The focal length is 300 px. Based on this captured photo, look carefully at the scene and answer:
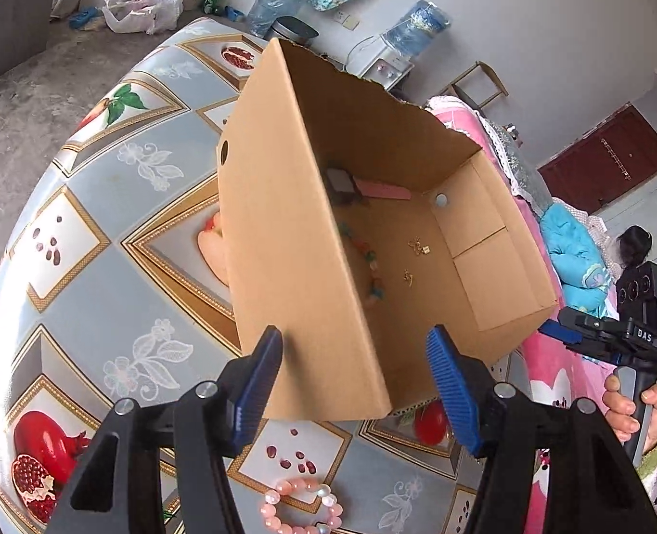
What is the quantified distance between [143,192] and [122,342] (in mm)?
105

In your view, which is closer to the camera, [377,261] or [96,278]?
[96,278]

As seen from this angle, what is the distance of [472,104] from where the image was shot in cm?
177.8

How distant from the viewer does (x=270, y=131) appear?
0.453ft

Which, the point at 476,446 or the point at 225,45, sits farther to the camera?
the point at 225,45

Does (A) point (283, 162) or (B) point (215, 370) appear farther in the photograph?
(B) point (215, 370)

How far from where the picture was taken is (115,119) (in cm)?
18.0

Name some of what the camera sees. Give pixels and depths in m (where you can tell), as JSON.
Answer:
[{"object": "pink case", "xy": [382, 190], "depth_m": 0.335}, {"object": "open cardboard box", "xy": [293, 226], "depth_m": 0.120}, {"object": "pink blanket", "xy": [544, 371], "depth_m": 0.391}, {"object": "pink bead bracelet", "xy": [301, 508]}]

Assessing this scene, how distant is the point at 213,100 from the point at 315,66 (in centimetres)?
13.8

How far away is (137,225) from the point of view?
167 mm

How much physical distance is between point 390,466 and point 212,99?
0.374 meters

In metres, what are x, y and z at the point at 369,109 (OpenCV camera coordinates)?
(0.033, -0.136, 0.228)

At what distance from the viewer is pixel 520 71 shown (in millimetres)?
1532

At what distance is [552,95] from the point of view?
5.425 ft

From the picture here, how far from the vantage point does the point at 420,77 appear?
1737mm

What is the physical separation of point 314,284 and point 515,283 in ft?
0.940

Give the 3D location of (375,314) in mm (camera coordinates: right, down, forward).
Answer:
(40, 41, 250)

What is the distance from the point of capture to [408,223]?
34.1 cm
